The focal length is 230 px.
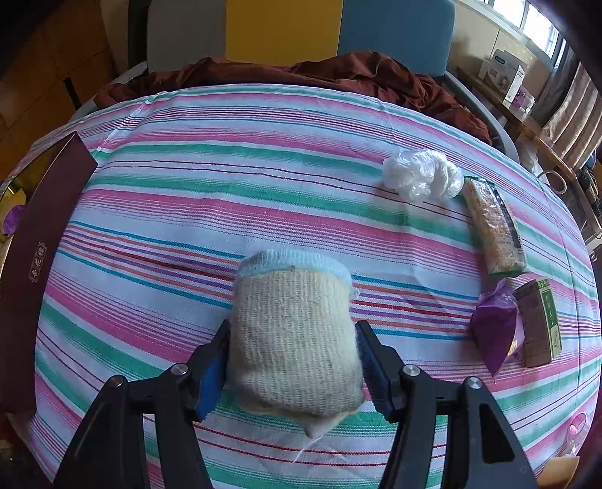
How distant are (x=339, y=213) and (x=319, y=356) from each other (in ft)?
0.333

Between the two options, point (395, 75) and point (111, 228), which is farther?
point (395, 75)

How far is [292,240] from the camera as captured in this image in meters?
0.143

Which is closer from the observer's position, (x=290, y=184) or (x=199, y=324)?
(x=199, y=324)

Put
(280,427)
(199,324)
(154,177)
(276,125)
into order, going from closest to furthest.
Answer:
(280,427) → (199,324) → (154,177) → (276,125)

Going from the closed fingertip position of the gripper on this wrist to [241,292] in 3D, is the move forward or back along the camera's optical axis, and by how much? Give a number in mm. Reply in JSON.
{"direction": "back", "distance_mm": 31}

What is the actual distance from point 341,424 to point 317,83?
0.375m

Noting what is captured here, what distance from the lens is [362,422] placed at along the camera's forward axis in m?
0.098

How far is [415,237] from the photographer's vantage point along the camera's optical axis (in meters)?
0.149

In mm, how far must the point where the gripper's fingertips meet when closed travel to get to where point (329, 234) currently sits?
61

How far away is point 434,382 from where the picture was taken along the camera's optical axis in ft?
0.222

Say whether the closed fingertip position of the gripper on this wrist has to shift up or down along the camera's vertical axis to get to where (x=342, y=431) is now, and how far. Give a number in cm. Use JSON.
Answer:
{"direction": "down", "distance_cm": 5.1}

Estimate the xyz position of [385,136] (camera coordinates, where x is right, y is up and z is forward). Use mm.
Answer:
(92, 130, 200)

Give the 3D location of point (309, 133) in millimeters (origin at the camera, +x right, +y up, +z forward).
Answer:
(13, 122, 193)

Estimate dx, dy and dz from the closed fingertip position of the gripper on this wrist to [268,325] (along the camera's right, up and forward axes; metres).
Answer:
(-0.012, 0.012, -0.042)

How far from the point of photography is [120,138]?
20.2 cm

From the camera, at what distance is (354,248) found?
0.143 metres

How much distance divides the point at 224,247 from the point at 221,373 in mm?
78

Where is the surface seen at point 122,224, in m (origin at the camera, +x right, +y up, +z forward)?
(-0.135, 0.030, 0.142)

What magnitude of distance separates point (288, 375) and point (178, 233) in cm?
11.6

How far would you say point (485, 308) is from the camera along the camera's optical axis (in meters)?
0.104

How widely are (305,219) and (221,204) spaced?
5.9 cm

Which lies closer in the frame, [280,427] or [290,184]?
[280,427]

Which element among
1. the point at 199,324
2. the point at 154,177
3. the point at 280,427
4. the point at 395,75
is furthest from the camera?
the point at 395,75

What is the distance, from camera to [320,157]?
179 mm

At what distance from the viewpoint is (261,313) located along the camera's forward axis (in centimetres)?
9.0
